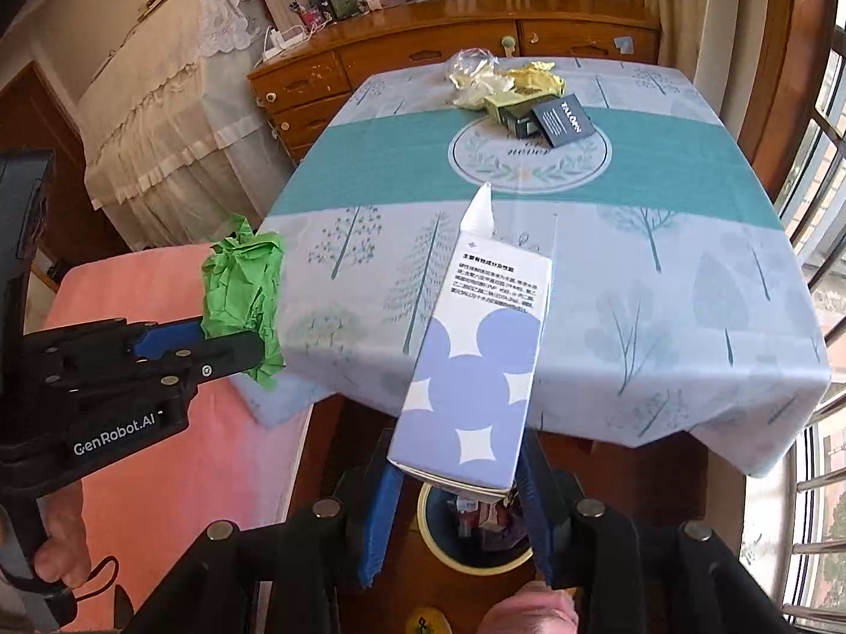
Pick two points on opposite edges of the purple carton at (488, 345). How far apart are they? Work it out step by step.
Real size ≈ 3.5 cm
Edges: (427, 326), (536, 360)
Apparent size = √((536 − 427)² + (360 − 326)²) = 114 px
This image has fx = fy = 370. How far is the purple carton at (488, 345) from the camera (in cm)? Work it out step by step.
Depth = focal length × real size / apparent size = 370 × 3.5 / 114 = 11.4 cm
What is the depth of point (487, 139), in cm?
41.6
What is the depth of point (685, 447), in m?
0.760
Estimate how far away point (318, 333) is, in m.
0.318
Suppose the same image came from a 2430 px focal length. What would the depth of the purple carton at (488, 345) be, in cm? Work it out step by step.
Depth = focal length × real size / apparent size = 2430 × 3.5 / 114 = 74.6 cm
